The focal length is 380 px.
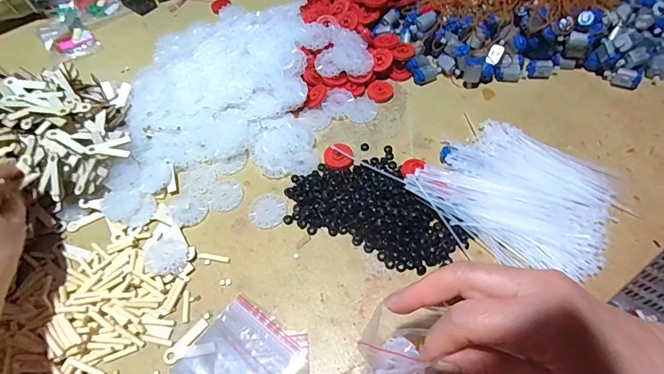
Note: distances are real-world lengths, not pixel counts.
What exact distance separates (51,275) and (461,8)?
0.55 meters

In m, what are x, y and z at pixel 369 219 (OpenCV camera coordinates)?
(0.037, 0.032, 0.374)

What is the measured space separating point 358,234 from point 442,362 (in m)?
0.17

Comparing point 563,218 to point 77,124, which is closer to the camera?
point 563,218

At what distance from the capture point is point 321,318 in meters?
0.34

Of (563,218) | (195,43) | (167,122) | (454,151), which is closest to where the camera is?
(563,218)

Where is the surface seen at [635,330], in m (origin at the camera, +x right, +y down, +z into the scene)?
(0.155, 0.073, 0.196)

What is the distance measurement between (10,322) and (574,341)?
44.2 centimetres

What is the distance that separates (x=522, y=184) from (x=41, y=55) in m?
0.67

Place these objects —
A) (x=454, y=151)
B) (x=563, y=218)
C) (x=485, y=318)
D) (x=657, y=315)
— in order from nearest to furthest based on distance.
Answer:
(x=485, y=318) < (x=563, y=218) < (x=454, y=151) < (x=657, y=315)

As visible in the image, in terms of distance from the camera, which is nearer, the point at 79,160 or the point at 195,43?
the point at 79,160

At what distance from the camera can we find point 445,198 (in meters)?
0.38

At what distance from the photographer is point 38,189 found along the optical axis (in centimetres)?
39.2

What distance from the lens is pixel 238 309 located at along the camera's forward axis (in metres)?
0.35

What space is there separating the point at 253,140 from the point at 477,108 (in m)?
0.27

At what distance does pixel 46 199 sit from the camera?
410mm

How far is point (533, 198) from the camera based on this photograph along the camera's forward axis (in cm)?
37.3

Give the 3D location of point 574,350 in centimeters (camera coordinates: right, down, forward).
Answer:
(11.5, 7.8, 18.3)

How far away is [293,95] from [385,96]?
11.5cm

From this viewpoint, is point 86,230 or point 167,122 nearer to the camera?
point 86,230

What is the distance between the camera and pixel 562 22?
1.478ft

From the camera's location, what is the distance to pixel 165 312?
1.165ft

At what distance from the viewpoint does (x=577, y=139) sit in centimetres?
42.0
